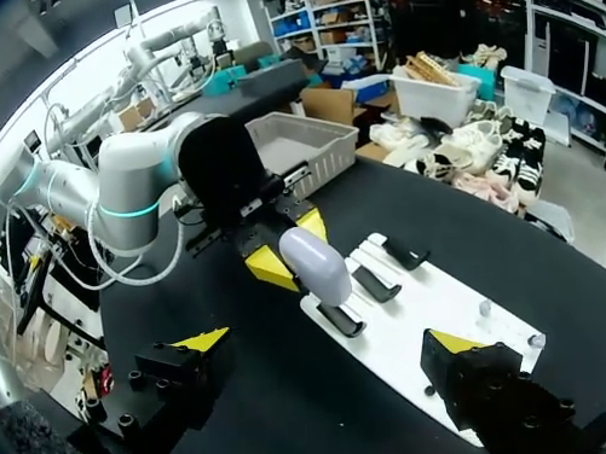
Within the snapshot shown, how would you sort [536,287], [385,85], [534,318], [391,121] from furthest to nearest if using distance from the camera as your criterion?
[385,85]
[391,121]
[536,287]
[534,318]

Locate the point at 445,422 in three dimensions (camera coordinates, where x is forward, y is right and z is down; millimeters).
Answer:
(174, 142, 202)

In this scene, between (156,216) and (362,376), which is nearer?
(362,376)

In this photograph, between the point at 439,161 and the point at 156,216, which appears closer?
the point at 156,216

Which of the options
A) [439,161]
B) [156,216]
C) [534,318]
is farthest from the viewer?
[439,161]

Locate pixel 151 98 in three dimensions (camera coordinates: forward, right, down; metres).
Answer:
(2.593, -2.004, -1.677)

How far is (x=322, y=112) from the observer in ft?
5.194

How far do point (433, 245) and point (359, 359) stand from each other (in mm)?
198

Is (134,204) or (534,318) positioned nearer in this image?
(534,318)

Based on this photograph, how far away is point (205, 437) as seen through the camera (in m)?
0.230

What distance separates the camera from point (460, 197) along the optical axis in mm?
390

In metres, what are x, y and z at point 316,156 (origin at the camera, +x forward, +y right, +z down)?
(0.446, 0.022, -0.127)

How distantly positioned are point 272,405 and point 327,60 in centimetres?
412.5

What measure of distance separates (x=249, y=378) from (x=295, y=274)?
0.692ft

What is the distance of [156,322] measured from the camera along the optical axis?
384 millimetres

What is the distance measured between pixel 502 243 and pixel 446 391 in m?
0.343

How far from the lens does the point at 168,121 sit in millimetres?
2163

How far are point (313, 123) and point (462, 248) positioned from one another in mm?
443

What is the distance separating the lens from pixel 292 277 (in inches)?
6.53

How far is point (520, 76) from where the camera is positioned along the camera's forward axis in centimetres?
77.2

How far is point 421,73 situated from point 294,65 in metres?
0.710

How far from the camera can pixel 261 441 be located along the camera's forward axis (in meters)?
0.218

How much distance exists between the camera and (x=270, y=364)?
11.37 inches
